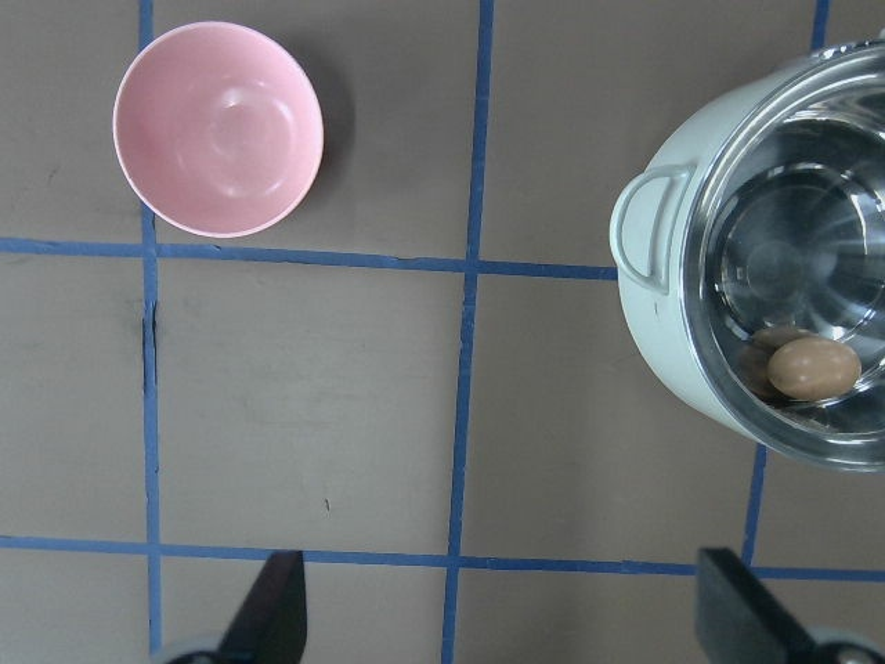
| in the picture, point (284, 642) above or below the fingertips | Below |
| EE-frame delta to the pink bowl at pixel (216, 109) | Left: 0.176 m, then up: 0.184 m, then forward: 0.314 m |
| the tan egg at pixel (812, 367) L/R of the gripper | Right |
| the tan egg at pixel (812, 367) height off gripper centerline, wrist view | Up: 0.007 m |
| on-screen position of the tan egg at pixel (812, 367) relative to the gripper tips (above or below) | Above |
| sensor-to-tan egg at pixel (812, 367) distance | 0.424 m |
